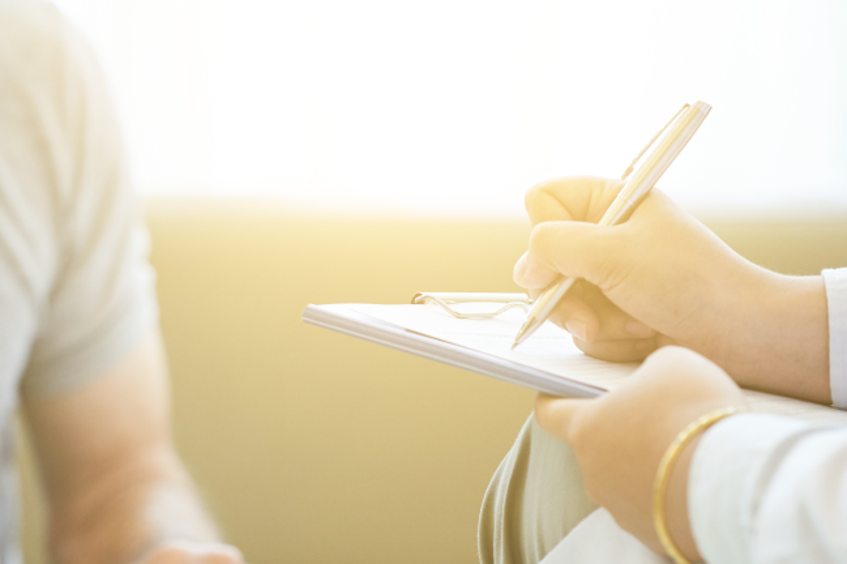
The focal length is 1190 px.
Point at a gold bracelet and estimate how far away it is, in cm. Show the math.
Position in the image: (667, 482)
Opposite edges: (671, 560), (691, 423)
Size in pixels = √((691 − 671)² + (560 − 423)²) = 138 px
Actual size ≈ 5.9 cm
Distance = focal length × actual size ÷ size in pixels = 1190 × 5.9 ÷ 138 = 50.9 cm
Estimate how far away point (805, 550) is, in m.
0.451
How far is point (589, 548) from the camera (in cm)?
56.3
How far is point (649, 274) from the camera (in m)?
0.662
